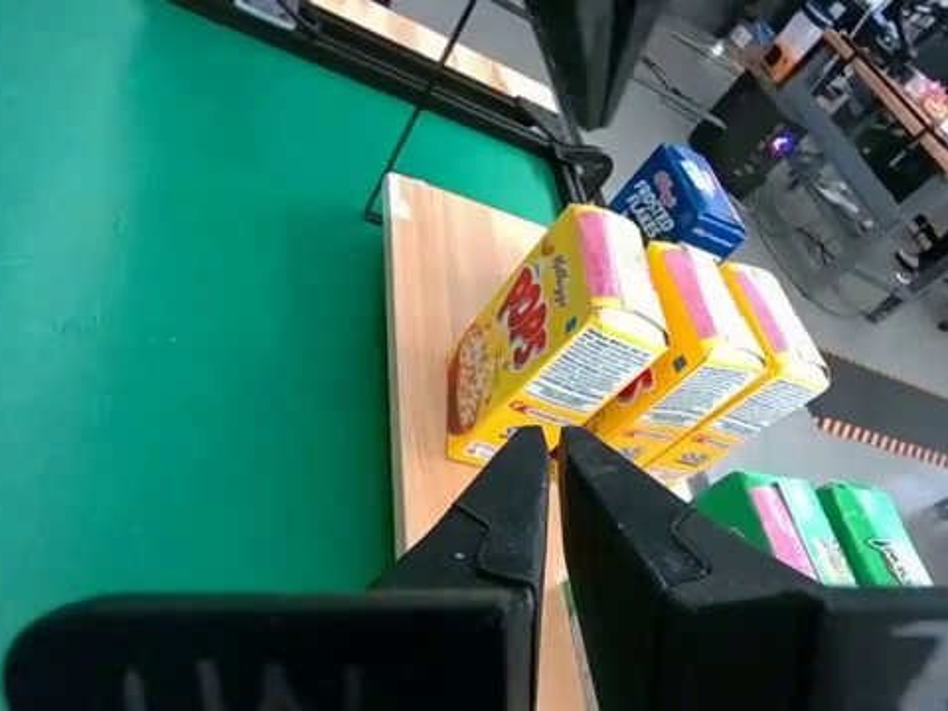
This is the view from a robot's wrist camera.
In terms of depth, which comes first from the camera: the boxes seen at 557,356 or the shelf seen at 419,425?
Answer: boxes
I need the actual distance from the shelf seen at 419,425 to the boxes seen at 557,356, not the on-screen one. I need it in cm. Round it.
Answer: 10
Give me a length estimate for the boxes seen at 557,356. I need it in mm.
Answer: 139
